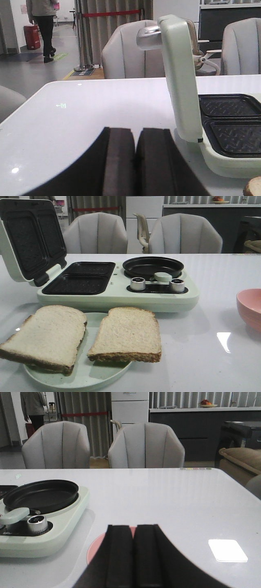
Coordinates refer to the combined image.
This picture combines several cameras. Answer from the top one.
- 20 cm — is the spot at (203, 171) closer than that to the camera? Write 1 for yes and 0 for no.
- 0
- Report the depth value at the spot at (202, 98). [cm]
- I'd estimate 57.5 cm.
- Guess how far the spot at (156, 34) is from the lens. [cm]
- It's about 35.2 cm away.
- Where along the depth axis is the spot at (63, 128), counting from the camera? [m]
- The spot at (63, 128) sits about 0.595 m away.
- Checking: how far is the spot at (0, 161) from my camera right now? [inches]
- 19.0 in.
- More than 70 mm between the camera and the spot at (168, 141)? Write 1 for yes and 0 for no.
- 1
